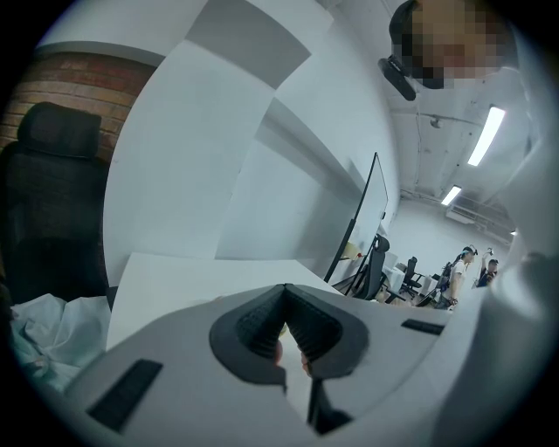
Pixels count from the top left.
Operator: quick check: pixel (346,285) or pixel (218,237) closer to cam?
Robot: pixel (218,237)
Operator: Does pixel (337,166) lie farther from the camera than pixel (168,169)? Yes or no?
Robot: yes
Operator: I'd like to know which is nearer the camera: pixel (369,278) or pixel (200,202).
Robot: pixel (200,202)
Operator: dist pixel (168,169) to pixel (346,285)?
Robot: 2880 millimetres
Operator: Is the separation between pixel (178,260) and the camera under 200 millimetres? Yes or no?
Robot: no
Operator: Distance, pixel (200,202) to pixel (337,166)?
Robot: 929 millimetres
